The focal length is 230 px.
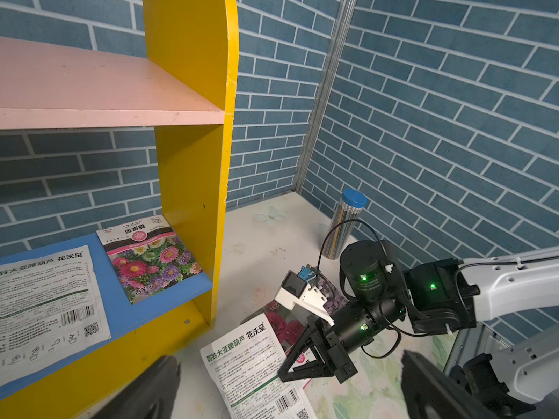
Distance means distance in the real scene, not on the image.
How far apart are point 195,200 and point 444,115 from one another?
648mm

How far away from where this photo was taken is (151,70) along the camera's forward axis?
30.6cm

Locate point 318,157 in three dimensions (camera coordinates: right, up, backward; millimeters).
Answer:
(157, 187, -938)

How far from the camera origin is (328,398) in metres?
0.420

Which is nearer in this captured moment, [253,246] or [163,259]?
[163,259]

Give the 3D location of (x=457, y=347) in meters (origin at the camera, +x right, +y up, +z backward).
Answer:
(0.457, -0.330, -0.561)

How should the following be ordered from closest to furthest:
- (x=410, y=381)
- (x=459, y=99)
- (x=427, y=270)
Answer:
(x=410, y=381), (x=427, y=270), (x=459, y=99)

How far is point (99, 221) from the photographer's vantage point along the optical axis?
0.579 m

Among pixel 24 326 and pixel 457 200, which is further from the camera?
pixel 457 200

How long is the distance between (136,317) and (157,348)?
13.4cm

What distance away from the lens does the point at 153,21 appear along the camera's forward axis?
31.6cm

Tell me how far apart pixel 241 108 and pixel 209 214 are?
1.428ft

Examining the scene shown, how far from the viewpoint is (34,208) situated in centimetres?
48.6

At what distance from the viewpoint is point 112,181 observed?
0.550 m

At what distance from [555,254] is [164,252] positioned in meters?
0.548

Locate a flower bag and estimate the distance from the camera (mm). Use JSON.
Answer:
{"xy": [152, 262], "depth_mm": 403}

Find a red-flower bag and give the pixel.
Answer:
(284, 326)

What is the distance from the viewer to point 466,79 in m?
0.563

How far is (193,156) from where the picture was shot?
0.335 m
